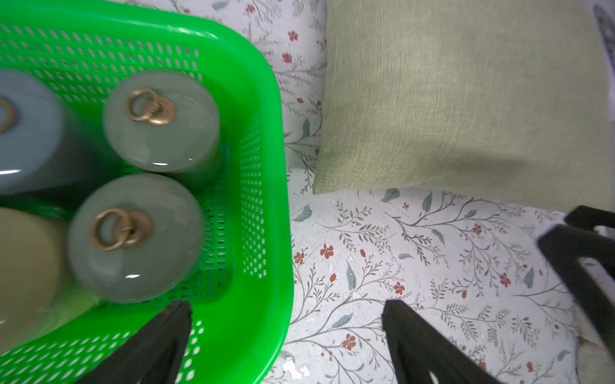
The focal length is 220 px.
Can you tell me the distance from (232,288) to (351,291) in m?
0.136

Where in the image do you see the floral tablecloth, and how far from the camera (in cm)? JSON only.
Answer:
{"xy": [399, 248], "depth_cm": 27.8}

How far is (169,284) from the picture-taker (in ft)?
0.455

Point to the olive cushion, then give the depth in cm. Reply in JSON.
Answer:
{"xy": [449, 100], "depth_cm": 18.4}

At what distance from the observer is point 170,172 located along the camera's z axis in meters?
0.161

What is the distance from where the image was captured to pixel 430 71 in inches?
7.33

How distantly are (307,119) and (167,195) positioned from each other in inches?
7.90

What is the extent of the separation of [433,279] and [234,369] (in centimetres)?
26.3

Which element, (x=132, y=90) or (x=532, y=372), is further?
(x=532, y=372)

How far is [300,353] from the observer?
22.7 cm

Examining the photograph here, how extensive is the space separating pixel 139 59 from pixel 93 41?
0.029 metres

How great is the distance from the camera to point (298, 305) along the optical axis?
235 millimetres

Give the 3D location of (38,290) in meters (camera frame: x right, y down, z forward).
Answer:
(-0.137, 0.051, 0.115)

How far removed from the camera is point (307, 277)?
24.4 centimetres

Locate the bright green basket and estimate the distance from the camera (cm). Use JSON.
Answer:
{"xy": [269, 199], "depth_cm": 15.8}

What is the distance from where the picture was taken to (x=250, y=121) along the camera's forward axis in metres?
0.190

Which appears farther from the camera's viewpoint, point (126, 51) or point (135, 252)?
point (126, 51)

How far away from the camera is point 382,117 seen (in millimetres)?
191

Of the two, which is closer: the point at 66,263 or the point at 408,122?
the point at 66,263

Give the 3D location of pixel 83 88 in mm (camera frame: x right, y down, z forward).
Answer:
(-191, -86, 195)
